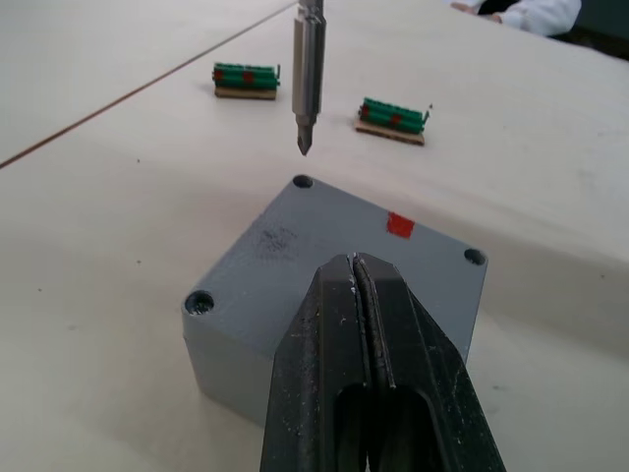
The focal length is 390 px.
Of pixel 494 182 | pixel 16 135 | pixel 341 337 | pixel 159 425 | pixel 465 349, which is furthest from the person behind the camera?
pixel 494 182

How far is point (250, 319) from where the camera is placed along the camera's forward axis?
0.105 meters

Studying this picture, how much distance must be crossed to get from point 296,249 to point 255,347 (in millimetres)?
37

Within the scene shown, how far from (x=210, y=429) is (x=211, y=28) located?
1.145 ft

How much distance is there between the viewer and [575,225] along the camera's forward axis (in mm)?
242

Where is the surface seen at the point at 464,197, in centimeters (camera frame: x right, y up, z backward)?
(9.4, 2.4, -24.4)

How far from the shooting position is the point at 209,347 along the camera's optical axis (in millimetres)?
109

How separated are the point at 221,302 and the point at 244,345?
0.047 ft

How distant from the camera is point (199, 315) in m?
0.103

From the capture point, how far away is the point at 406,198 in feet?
0.769

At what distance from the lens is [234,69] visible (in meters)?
0.274

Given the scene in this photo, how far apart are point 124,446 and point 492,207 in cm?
22.6

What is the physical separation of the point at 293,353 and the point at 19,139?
23.7cm

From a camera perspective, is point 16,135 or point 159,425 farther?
point 16,135

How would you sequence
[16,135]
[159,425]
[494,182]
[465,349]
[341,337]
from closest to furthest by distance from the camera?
1. [341,337]
2. [465,349]
3. [159,425]
4. [16,135]
5. [494,182]

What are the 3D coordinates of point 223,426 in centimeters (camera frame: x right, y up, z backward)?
(-3.2, -6.6, -13.4)

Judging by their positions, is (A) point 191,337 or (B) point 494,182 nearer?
(A) point 191,337

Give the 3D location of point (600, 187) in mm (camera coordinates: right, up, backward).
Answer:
(207, 35, -279)

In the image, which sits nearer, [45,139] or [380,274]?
[380,274]

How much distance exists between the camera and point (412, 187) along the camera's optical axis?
24.3 centimetres

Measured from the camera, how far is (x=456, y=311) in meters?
0.115

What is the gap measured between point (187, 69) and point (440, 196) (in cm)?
21.4

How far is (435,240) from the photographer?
0.449 ft
